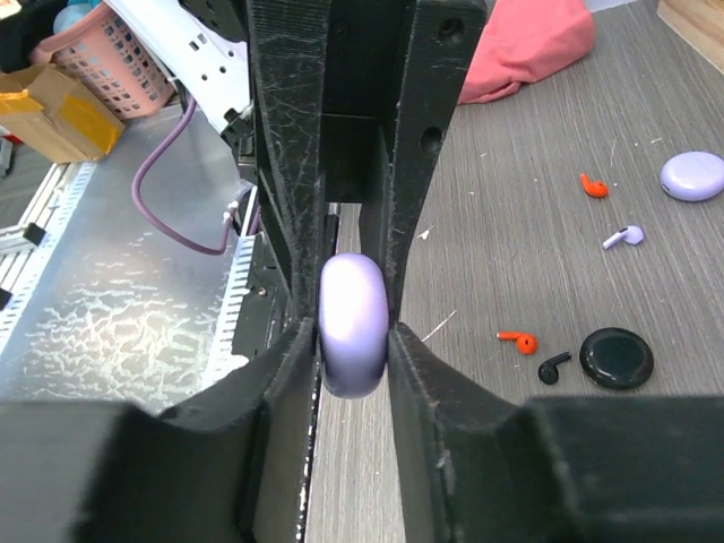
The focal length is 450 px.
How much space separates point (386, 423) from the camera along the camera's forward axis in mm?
376

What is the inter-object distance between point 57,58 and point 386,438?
75.1 centimetres

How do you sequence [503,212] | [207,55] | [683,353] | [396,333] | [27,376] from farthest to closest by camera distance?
[27,376] → [503,212] → [207,55] → [683,353] → [396,333]

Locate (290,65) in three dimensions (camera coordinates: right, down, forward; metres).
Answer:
(-0.019, -0.062, 0.129)

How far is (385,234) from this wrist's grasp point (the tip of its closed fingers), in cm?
3.5

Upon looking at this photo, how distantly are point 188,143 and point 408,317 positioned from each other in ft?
1.64

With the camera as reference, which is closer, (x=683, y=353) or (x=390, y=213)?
(x=390, y=213)

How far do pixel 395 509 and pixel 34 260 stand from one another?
25.73 inches

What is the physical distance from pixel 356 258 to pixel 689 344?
32.2 centimetres

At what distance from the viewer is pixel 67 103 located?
700 mm

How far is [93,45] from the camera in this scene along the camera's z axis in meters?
0.68

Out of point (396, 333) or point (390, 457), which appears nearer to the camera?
point (396, 333)

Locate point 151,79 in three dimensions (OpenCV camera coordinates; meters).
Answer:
(-0.349, -0.335, 0.749)

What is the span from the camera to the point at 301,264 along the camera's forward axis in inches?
5.86

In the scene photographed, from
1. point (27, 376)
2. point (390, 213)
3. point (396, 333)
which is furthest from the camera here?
point (27, 376)

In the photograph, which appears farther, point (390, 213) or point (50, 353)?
point (50, 353)

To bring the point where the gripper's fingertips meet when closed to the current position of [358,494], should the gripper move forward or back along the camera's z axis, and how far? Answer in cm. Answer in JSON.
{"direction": "forward", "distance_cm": 20.4}

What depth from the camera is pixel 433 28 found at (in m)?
0.13

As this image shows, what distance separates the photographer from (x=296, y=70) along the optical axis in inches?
5.11

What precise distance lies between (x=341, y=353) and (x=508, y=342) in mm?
283

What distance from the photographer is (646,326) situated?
349 mm

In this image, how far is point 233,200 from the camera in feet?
1.96

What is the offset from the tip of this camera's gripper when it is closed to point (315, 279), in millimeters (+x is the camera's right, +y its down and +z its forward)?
(-12, -17, 1)

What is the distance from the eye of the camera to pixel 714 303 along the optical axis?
1.122 feet

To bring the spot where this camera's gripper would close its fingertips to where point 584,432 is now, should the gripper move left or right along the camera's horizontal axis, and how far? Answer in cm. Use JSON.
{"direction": "right", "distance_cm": 1.9}

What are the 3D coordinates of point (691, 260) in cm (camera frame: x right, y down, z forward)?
(27.9, -1.3, 36.5)

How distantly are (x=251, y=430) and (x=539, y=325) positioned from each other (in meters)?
0.36
